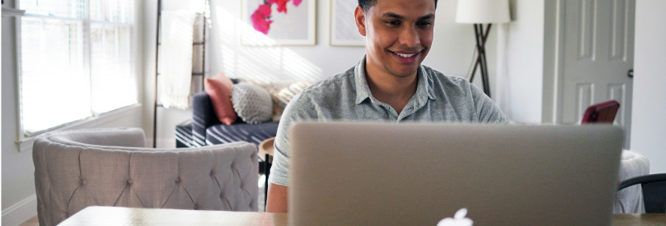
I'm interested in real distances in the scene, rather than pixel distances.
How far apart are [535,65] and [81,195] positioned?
143 inches

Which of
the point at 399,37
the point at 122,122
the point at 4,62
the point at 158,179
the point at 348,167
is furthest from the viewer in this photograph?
the point at 122,122

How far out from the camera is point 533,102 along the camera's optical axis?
4891mm

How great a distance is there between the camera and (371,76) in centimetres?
154

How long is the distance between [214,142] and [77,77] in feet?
3.59

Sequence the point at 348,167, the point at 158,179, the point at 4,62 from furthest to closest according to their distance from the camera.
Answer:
the point at 4,62 → the point at 158,179 → the point at 348,167

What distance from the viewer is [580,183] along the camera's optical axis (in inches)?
34.6

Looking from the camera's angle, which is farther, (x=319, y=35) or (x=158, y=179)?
(x=319, y=35)

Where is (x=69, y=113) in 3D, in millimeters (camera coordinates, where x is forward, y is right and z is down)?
(4277, -1790, 3)

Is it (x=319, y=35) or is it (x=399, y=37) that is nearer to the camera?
(x=399, y=37)

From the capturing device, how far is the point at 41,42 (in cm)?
387

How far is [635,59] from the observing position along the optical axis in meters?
3.53

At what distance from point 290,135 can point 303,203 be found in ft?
0.33

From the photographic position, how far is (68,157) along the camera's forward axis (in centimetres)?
212

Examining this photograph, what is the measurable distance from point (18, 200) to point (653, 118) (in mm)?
3555

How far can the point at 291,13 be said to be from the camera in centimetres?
572

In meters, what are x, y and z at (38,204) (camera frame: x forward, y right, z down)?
(2.28, -1.07, 0.33)

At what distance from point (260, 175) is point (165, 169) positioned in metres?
2.91

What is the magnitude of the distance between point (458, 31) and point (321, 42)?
1266 mm

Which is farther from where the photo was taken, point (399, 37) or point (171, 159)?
point (171, 159)

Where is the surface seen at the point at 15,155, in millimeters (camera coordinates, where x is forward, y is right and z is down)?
(3539, -1786, 239)

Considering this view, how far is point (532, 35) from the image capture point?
15.9 feet

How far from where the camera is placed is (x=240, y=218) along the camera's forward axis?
133 cm
